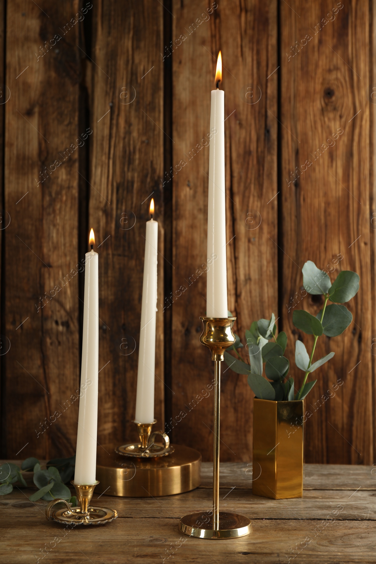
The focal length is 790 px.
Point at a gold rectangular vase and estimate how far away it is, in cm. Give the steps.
Position in the image: (277, 449)
Edges: (277, 401), (278, 498)
Apparent size = sqrt((278 - 277)^2 + (498 - 401)^2) = 97 px
Actual size ≈ 12.0 cm
Depth = focal length * actual size / apparent size = 790 * 12.0 / 97 = 97.7 cm
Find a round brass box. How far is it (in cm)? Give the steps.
Position in the image: (147, 472)
Edges: (97, 475), (199, 471)
Apparent size = sqrt((199 - 97)^2 + (475 - 471)^2) = 102 px
Actual size ≈ 12.9 cm
Depth = focal length * actual size / apparent size = 790 * 12.9 / 102 = 99.9 cm
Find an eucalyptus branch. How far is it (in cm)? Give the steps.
Position in the image: (313, 350)
Edges: (299, 399), (328, 294)
Apparent size = sqrt((328 - 299)^2 + (399 - 294)^2) = 109 px
Actual size ≈ 14.0 cm
Depth = focal length * actual size / apparent size = 790 * 14.0 / 109 = 101.5 cm
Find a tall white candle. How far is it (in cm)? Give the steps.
Position in the image: (217, 209)
Edges: (217, 315), (220, 51)
Apparent size = sqrt((220 - 217)^2 + (315 - 51)^2) = 264 px
Actual size ≈ 27.2 cm
Depth = focal length * actual size / apparent size = 790 * 27.2 / 264 = 81.4 cm
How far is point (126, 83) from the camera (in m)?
1.190
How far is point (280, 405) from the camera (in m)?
0.970
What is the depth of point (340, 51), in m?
1.174
